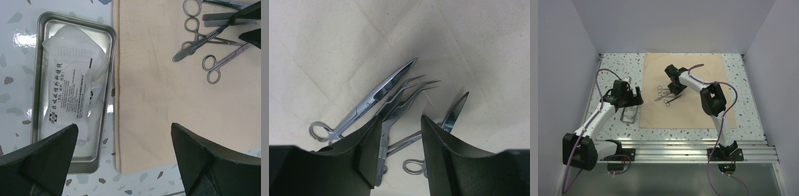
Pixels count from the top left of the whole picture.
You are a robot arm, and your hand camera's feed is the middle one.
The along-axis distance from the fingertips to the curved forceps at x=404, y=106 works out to 0.5 centimeters.
